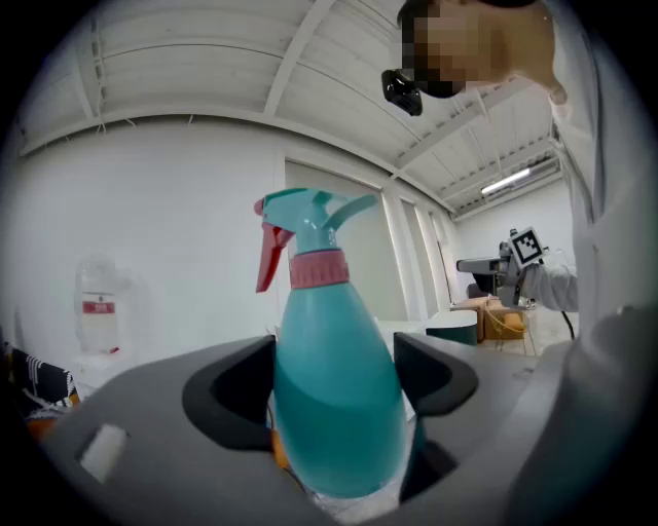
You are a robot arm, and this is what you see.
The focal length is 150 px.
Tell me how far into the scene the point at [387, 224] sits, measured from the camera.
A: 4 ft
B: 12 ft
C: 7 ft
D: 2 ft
C
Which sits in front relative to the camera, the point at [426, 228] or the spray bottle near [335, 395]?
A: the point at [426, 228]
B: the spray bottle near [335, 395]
B
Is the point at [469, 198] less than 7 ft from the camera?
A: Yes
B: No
B
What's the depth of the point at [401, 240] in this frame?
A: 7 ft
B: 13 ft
A
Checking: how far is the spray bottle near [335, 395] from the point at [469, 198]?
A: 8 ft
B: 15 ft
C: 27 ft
B
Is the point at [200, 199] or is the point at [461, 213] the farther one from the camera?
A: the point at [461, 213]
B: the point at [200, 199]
A
